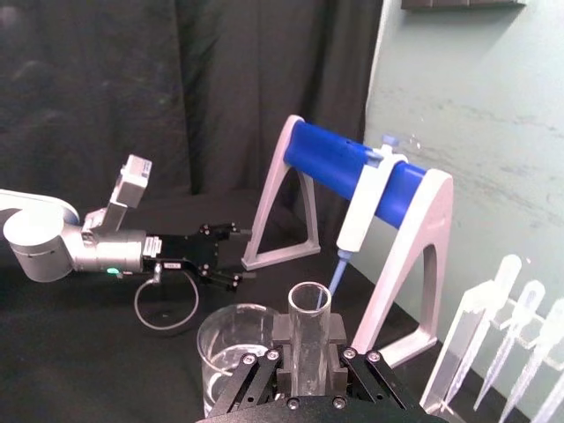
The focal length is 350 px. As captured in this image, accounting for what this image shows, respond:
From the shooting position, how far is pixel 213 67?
2.634ft

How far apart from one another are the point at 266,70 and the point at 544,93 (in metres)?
0.571

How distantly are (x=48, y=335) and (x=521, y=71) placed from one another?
2.864 ft

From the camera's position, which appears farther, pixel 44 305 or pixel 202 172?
pixel 202 172

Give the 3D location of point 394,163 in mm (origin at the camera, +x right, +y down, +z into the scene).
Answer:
(126, -54, 385)

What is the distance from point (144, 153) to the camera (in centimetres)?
81.9

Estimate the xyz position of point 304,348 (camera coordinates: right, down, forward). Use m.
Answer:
(0.009, 0.054, 0.136)

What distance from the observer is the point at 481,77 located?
0.685 meters

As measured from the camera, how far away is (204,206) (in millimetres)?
864

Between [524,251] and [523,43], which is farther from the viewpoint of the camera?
[524,251]

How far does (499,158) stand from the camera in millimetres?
679

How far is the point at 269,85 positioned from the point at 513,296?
724mm

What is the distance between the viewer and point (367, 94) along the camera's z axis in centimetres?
96.0

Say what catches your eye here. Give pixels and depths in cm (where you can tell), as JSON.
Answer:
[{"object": "beaker", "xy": [231, 345]}, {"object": "test tube", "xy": [307, 339], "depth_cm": 13.4}]

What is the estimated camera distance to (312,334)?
5.25 inches

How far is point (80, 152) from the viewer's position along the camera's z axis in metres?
0.763

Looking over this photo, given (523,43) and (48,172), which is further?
(48,172)

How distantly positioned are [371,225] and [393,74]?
1.408ft
